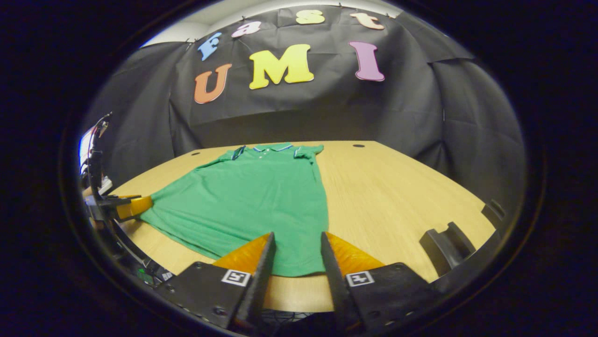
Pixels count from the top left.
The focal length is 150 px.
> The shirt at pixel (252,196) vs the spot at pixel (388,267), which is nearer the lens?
the spot at pixel (388,267)
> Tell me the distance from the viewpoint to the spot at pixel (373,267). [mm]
76 millimeters
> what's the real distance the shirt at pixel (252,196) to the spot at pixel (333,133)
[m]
0.598 meters
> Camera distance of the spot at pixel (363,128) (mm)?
696 millimeters
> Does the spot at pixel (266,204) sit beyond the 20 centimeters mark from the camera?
yes
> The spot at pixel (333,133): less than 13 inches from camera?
no
